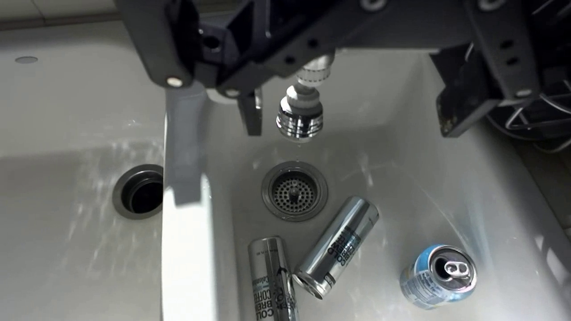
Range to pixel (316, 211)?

17.0 inches.

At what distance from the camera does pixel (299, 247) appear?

16.1 inches.

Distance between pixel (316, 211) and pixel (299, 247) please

2.1 inches.

